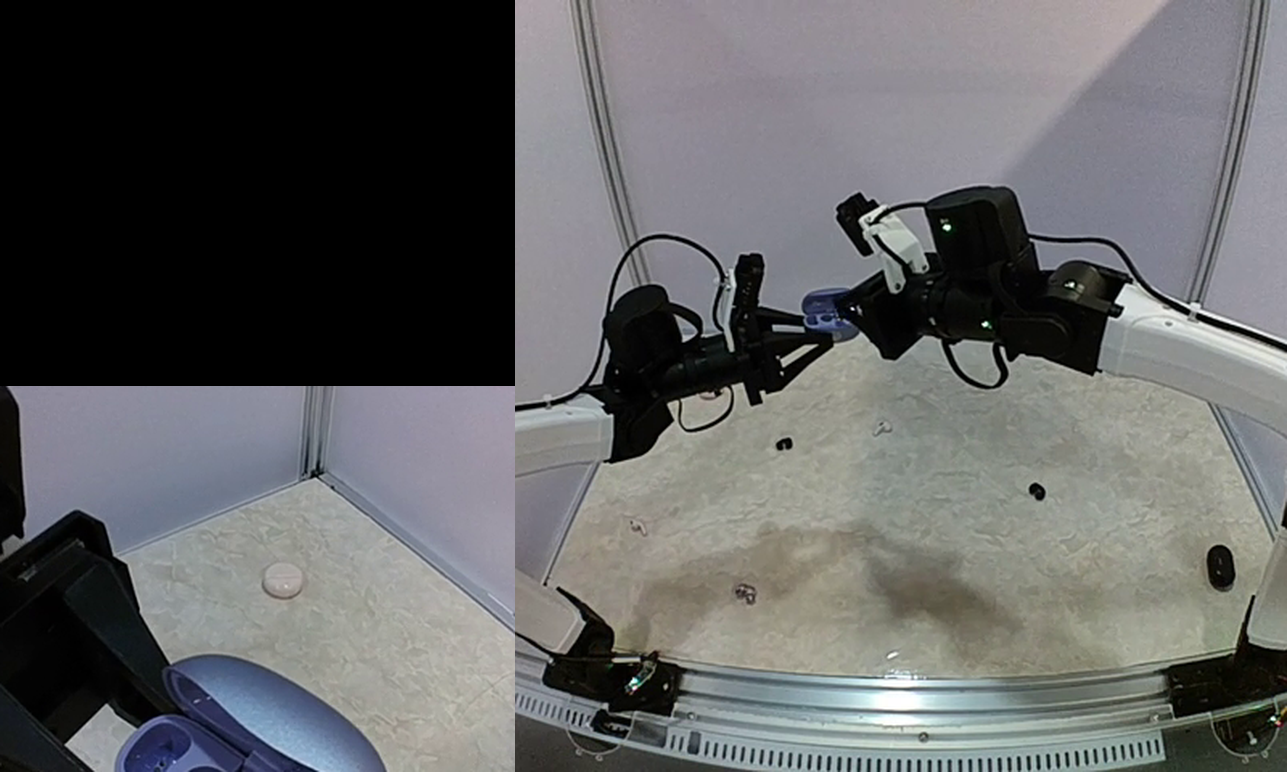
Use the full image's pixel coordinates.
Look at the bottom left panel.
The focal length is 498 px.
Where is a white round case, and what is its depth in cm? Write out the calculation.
Location: (282, 582)
Opposite edges: (262, 581), (304, 581)
Size in pixels = 304 − 262 = 42 px
Real size ≈ 5.1 cm
Distance from the camera = focal length × real size ÷ size in pixels = 498 × 5.1 ÷ 42 = 60.5 cm
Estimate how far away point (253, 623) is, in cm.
56.5
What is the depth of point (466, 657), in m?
0.54
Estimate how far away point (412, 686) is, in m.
0.51
